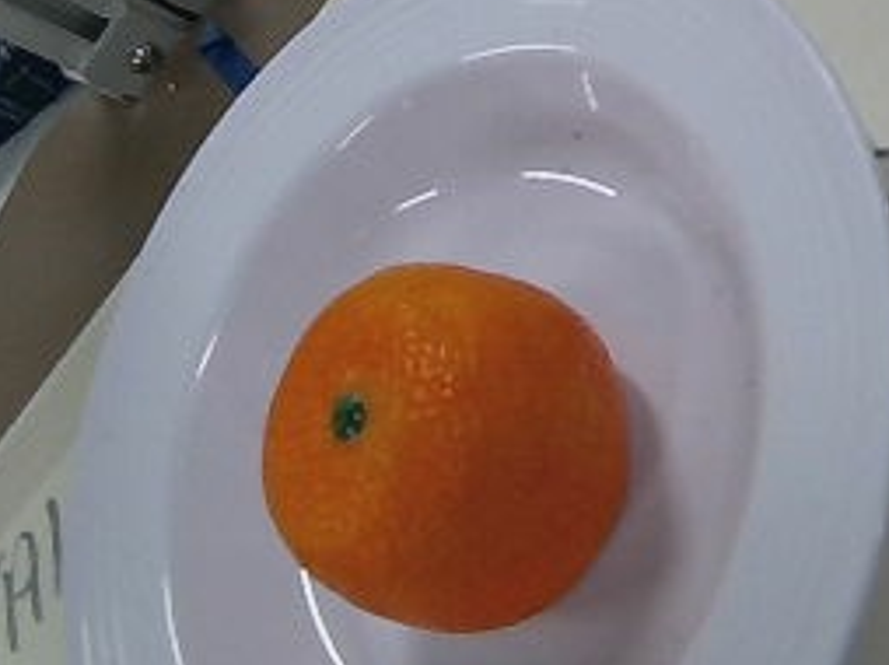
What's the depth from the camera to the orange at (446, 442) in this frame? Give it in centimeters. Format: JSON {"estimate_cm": 27.2}
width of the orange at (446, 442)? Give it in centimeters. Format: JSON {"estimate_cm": 6.5}
